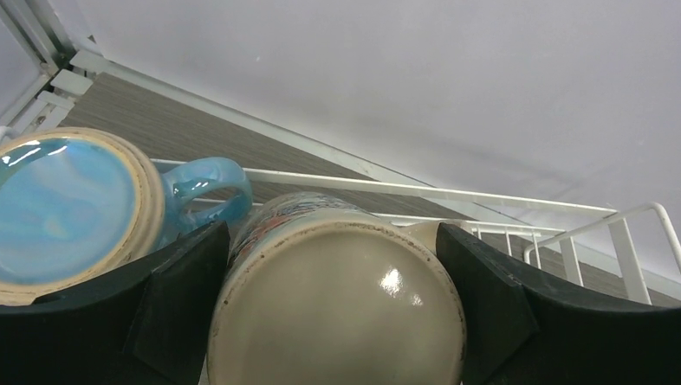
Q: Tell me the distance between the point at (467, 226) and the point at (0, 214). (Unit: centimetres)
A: 29.4
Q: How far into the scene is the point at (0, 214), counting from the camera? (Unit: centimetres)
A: 14.8
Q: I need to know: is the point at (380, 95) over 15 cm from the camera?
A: Yes
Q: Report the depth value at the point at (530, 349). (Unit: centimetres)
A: 7.7
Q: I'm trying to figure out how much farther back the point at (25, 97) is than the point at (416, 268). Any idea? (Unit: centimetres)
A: 25.1
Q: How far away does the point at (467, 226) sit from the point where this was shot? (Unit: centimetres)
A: 31.2
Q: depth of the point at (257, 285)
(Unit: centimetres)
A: 9.7
